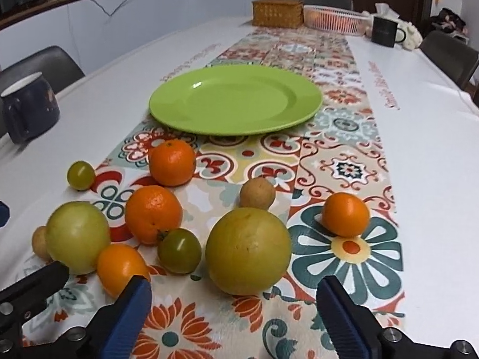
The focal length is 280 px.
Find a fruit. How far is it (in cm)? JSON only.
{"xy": [248, 247], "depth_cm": 13.6}
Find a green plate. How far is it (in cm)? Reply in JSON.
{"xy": [233, 99], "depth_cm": 33.9}
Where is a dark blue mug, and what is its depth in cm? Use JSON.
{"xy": [30, 109], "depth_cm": 29.6}
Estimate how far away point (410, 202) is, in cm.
20.8
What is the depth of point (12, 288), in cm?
9.2
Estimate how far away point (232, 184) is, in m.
0.231
